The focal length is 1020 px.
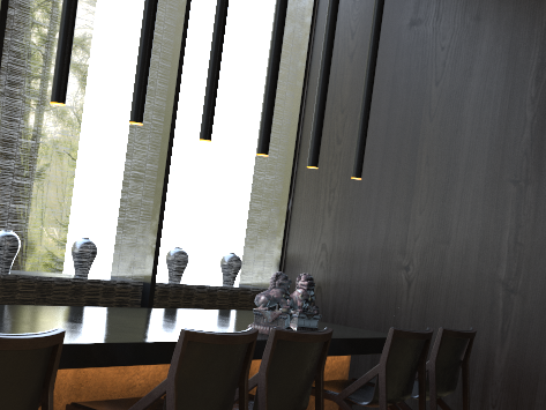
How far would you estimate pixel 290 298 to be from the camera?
5009 mm

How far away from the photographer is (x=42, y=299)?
18.6ft

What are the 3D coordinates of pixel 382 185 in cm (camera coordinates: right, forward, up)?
(77, 731, 13)

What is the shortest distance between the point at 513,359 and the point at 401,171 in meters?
1.50

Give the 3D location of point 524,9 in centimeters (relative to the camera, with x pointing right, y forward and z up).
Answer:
(163, 690, 127)

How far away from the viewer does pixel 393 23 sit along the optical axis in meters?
7.40

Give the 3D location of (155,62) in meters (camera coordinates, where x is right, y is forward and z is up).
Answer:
(-0.75, 6.53, 0.90)

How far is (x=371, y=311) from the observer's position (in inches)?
286

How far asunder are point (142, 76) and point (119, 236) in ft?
7.76

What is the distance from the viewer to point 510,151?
22.5 ft

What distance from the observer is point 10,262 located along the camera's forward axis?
218 inches

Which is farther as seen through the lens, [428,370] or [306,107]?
[306,107]

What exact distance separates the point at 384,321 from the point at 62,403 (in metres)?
3.54

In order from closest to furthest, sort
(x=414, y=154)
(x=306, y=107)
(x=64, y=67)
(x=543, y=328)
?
(x=64, y=67), (x=543, y=328), (x=414, y=154), (x=306, y=107)

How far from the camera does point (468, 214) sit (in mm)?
6962

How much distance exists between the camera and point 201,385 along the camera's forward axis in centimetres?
356

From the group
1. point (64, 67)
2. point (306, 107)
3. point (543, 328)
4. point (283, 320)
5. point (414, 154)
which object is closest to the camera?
point (64, 67)

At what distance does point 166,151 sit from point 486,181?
2144mm

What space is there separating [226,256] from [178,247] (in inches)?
22.4

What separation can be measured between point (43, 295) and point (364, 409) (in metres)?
2.64

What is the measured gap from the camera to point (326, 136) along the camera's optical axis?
7599 mm

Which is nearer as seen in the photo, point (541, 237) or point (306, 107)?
point (541, 237)

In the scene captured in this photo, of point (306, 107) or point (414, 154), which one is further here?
point (306, 107)
